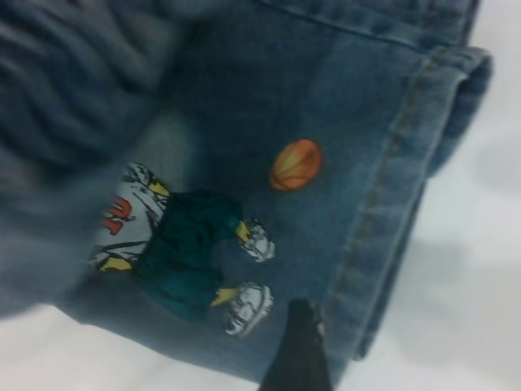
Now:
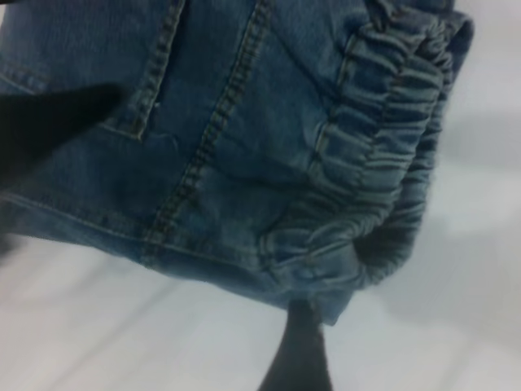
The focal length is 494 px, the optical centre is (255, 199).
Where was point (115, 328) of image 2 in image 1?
out of view
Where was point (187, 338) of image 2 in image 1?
out of view
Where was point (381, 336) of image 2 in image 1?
out of view
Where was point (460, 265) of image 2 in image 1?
[486, 337]
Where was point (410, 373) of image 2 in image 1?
out of view
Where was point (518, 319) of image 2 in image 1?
out of view
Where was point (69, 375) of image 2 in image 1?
out of view
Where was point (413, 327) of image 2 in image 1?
out of view
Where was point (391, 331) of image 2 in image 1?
out of view
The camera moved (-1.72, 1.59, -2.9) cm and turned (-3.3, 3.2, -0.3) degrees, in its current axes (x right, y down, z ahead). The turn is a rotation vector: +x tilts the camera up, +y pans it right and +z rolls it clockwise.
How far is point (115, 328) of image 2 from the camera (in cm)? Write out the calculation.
In image 1: out of view, so can't triangulate
Estimated depth ≈ 33.7 cm
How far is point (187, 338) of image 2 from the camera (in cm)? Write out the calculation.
In image 1: out of view, so can't triangulate
Estimated depth ≈ 32.5 cm
